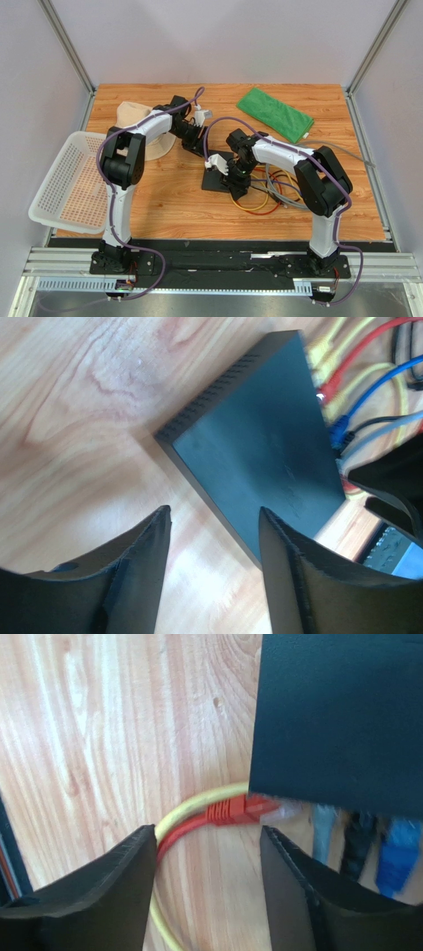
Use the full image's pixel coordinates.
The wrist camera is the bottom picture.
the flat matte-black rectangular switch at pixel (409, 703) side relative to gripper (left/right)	right
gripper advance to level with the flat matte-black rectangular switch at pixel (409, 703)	0.006 meters
